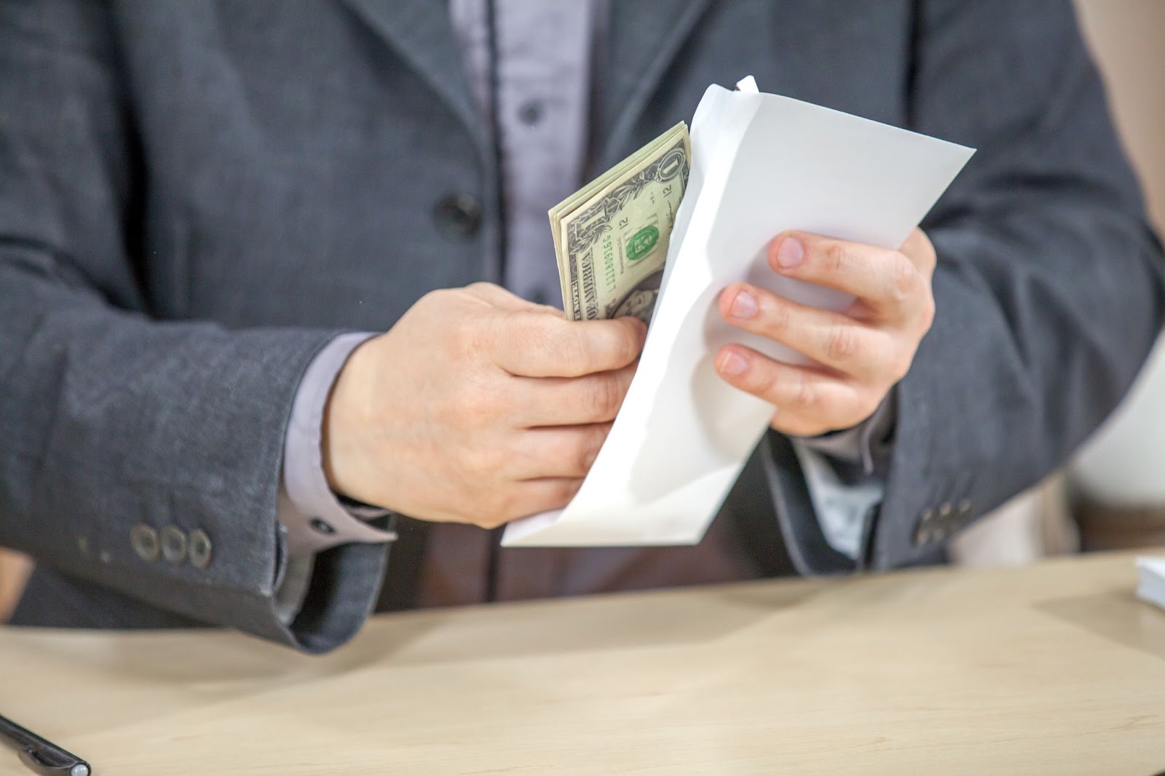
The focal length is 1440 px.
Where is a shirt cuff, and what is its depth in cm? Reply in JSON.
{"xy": [306, 465], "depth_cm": 63.9}
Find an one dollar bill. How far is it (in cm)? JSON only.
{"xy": [622, 232], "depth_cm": 55.7}
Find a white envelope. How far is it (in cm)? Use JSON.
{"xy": [712, 254], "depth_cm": 55.8}
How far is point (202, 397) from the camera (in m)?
0.654
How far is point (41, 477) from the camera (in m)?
0.696
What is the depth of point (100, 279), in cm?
81.5
